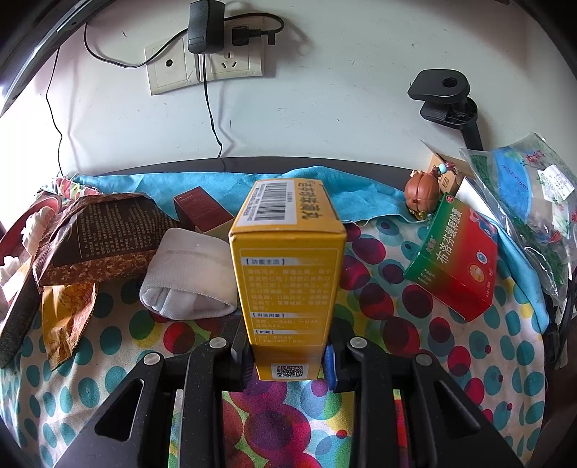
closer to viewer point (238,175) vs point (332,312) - Point (332,312)
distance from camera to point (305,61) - 199mm
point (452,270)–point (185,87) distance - 358mm
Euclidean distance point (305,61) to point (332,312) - 276mm
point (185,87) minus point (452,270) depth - 101mm
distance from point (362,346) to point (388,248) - 120mm
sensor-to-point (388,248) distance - 174mm
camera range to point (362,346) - 75mm
